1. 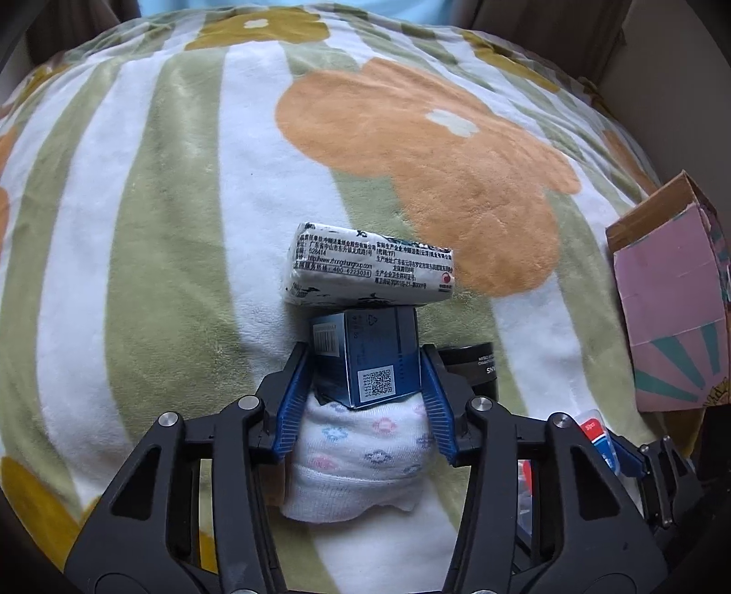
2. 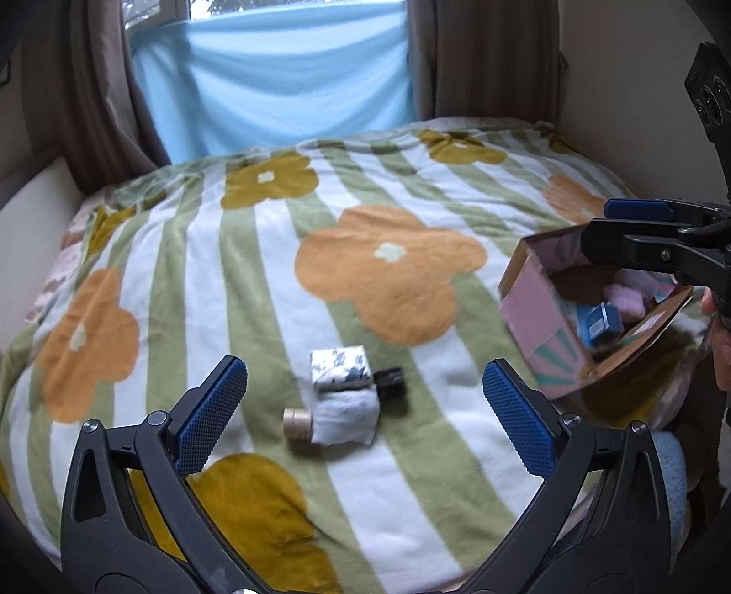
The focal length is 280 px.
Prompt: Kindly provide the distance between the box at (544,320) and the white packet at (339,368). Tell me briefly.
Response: My estimate is 0.222 metres.

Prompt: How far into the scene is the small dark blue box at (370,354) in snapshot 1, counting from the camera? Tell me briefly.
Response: Its depth is about 0.100 metres.

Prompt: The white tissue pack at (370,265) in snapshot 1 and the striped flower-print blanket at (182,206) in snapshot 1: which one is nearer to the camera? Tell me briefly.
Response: The white tissue pack is the nearer one.

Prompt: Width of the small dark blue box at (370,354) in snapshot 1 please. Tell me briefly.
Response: It measures about 0.041 metres.

